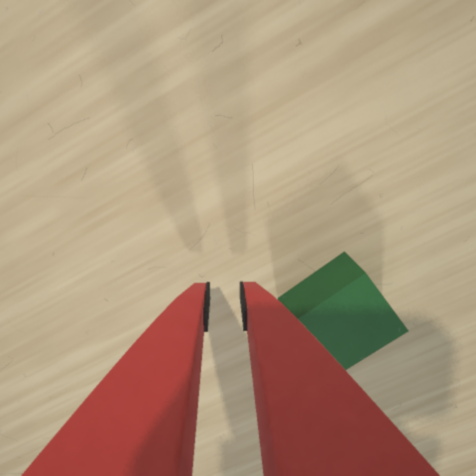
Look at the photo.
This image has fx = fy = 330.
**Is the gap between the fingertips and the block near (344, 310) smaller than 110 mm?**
yes

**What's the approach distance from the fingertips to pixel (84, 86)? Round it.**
1 cm

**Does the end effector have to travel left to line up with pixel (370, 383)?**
no

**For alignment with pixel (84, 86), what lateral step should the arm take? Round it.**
left by 5 cm

